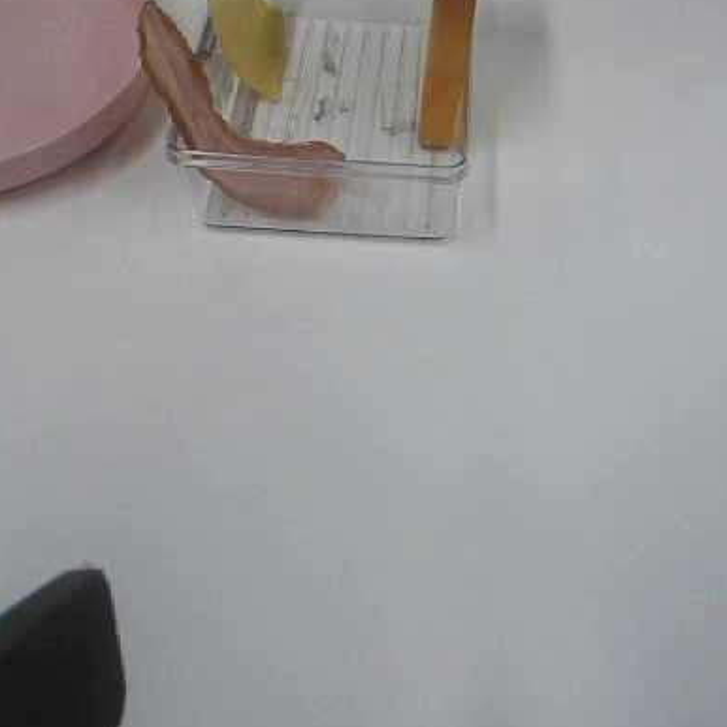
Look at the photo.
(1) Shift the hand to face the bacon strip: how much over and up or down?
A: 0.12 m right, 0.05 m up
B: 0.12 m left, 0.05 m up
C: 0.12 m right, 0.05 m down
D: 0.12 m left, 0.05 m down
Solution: B: 0.12 m left, 0.05 m up
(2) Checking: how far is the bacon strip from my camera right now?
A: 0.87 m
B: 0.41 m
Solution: B: 0.41 m
